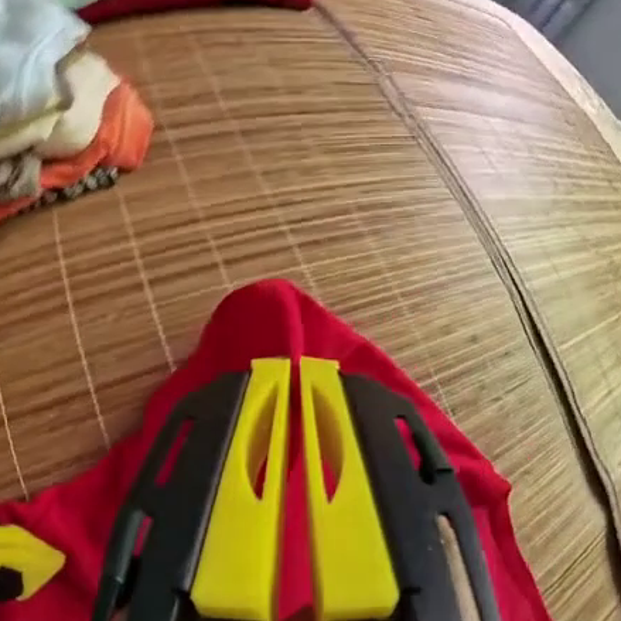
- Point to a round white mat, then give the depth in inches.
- I can't answer that: there isn't a round white mat in the photo.
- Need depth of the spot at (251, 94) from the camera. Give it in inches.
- 14.9 inches, roughly.
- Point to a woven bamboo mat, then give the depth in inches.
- (302, 154), 14.0 inches
